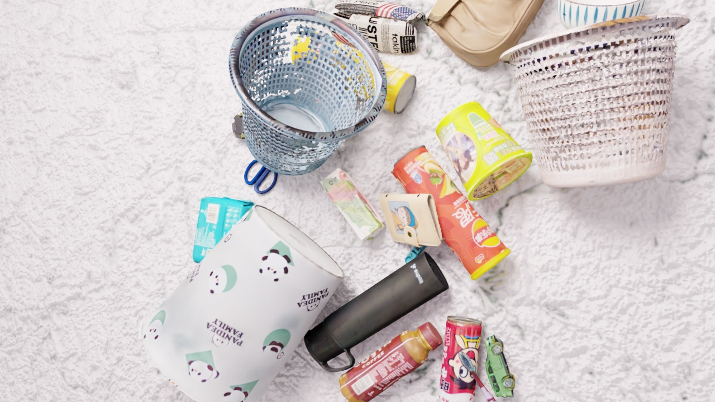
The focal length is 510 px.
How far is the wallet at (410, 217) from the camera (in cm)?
79.7
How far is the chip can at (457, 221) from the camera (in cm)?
79.1
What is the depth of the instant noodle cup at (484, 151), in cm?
77.3
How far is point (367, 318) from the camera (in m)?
0.779
